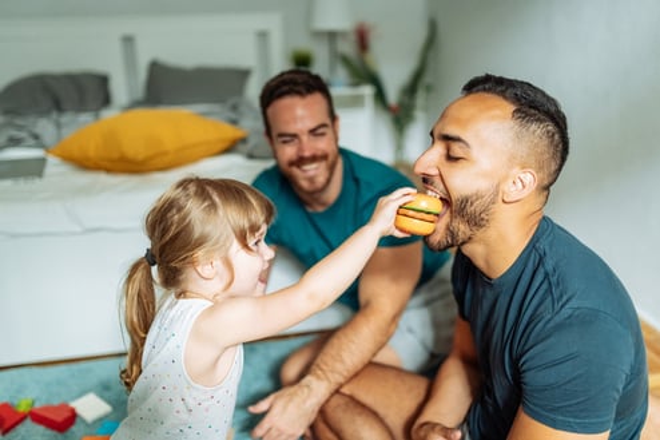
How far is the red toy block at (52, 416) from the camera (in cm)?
179.6
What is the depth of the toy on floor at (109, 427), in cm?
169.7
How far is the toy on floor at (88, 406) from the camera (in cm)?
185.8
